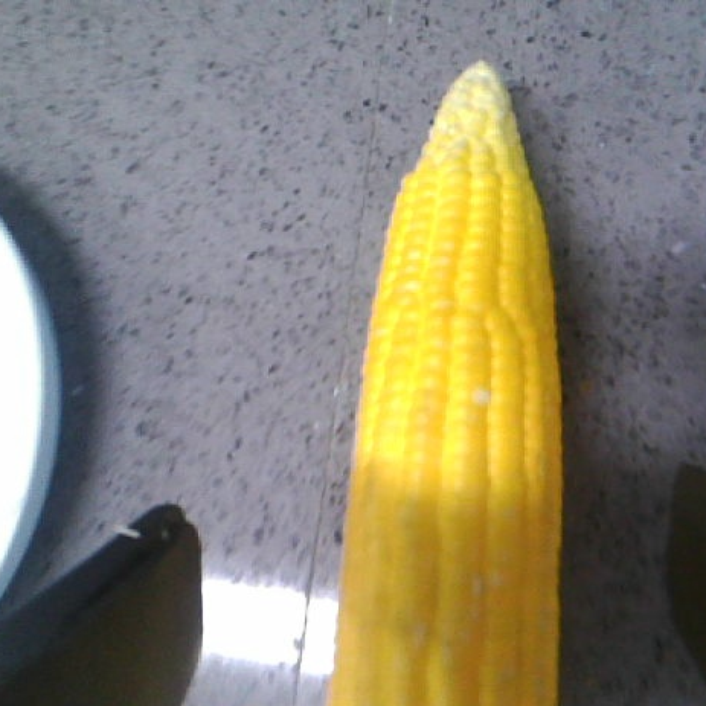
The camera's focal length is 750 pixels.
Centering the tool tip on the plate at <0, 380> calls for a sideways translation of 0.127 meters left.
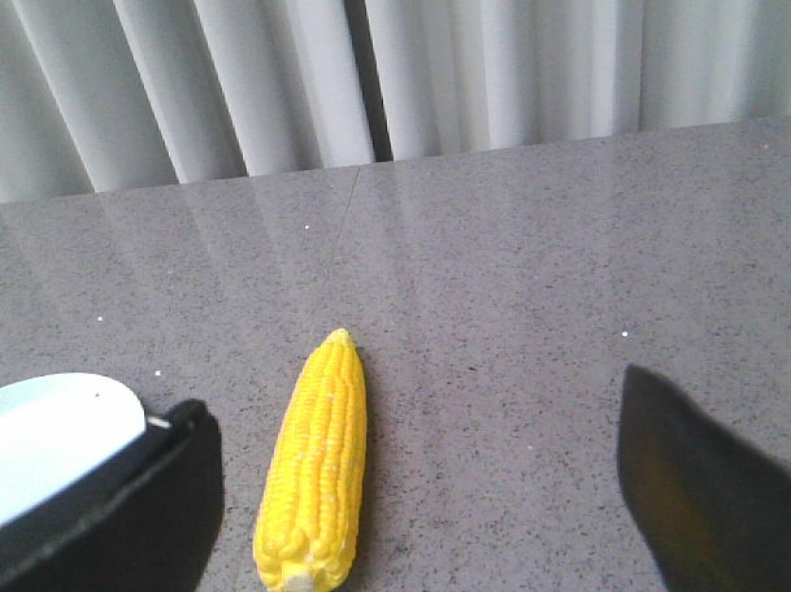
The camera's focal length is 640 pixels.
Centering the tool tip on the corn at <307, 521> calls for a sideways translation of 0.052 meters left.
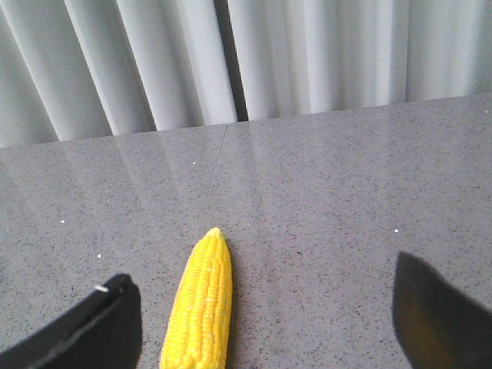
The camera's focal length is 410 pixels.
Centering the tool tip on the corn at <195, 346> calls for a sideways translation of 0.052 meters left.
